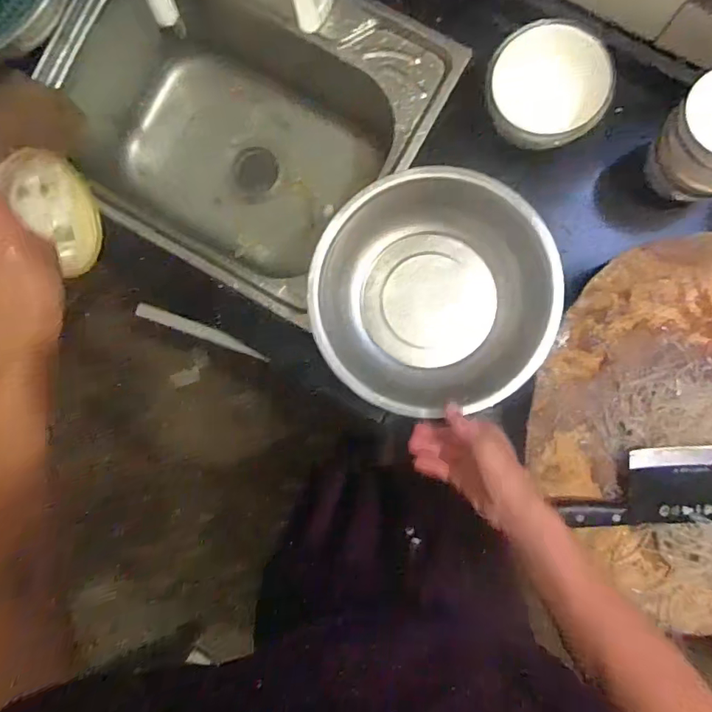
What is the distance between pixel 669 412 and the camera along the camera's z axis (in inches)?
20.96

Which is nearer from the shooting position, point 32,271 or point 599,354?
point 32,271

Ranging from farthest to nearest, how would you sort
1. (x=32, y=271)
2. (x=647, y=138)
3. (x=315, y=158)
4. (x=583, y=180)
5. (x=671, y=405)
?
(x=315, y=158) → (x=583, y=180) → (x=647, y=138) → (x=671, y=405) → (x=32, y=271)

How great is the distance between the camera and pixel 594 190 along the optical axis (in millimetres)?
707

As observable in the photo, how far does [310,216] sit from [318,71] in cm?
22.6

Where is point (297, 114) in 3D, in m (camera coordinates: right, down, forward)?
(-0.098, -0.404, 0.830)

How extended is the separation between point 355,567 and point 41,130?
79.2 centimetres

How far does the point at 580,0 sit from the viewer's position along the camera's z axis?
0.581m

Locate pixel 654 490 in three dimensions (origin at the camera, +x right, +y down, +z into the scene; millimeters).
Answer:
(321, 145, 533)

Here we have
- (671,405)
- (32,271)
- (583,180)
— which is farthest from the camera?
(583,180)

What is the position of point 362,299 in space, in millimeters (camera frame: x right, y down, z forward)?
(8, -75, 658)

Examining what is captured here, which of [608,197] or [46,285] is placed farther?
[608,197]

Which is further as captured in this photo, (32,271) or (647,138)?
(647,138)

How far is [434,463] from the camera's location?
545mm

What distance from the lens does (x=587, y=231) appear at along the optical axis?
73.4 centimetres

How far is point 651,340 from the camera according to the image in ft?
1.801

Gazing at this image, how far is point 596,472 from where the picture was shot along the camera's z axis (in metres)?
0.543

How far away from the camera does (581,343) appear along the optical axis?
21.78 inches

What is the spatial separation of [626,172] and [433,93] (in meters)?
0.286

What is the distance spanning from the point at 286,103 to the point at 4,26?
1.265 ft

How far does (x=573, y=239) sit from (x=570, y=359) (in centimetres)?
27.9

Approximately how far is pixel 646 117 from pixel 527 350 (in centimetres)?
35.3

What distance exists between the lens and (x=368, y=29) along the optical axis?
0.661 meters
